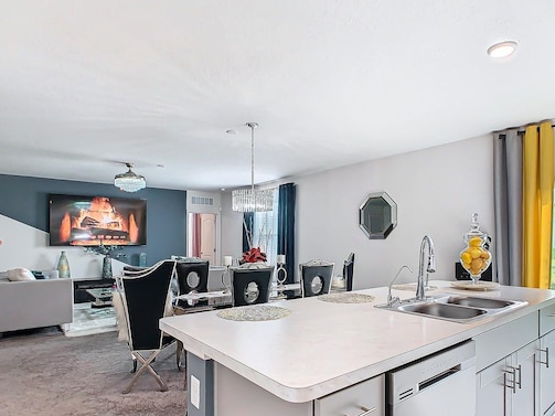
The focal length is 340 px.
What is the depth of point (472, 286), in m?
2.521
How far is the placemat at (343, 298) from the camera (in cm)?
223.8
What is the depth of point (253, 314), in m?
1.750
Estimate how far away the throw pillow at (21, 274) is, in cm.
459.8
